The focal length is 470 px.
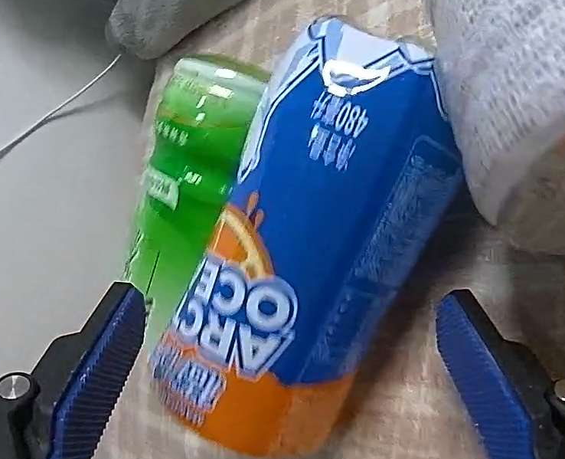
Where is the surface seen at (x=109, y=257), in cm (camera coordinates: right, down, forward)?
(-14.8, 2.7, 38.8)

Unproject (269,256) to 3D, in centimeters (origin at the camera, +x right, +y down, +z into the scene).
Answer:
(-0.3, 0.7, 11.9)

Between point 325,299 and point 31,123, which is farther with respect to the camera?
point 31,123

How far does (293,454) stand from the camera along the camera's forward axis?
0.132 metres

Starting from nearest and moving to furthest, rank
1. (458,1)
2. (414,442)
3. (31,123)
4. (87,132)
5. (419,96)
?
(458,1), (419,96), (414,442), (31,123), (87,132)

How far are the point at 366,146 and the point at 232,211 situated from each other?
4.1cm

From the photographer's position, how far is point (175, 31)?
303 millimetres

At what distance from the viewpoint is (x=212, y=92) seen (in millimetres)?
159

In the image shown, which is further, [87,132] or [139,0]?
[87,132]

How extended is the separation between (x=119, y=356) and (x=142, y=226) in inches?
3.41

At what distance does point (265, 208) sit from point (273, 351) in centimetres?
3.7

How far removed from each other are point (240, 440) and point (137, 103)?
14.05 inches

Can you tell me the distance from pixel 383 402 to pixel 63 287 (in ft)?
0.967

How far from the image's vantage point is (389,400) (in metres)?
0.152

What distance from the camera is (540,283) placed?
0.124m

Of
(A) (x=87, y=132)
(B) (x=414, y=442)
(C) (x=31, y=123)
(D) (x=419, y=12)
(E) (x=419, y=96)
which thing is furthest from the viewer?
(A) (x=87, y=132)

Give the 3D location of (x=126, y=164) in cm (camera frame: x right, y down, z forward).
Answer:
(-13.9, -5.6, 40.2)

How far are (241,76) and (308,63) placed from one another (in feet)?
0.165

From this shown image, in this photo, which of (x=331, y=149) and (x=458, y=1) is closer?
(x=458, y=1)

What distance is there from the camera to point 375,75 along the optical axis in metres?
0.109

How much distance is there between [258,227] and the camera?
0.121 m

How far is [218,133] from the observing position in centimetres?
15.9

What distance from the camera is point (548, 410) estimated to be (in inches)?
2.78
